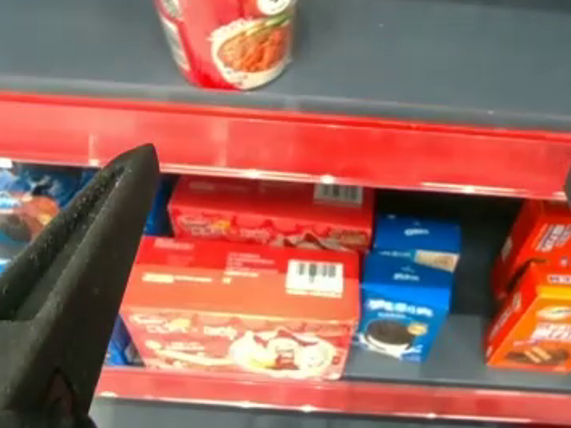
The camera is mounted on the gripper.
Q1. What depth would a depth sensor at the camera report for point (298, 12), in cm?
A1. about 36.0 cm

Q2. If I'm looking through this camera, how far away is point (90, 216), in cm?
A2. about 10.4 cm

Q3. Now find how far point (353, 197) is from point (298, 12). (Unit: cm)
A3. about 27.1 cm

Q4. I'm trying to figure out if point (353, 197) or point (501, 87) is closer to the camera. Which?
A4. point (501, 87)

Q5. Judging from the image, how far is point (90, 216) from point (68, 31), in cm?
A5. about 28.2 cm

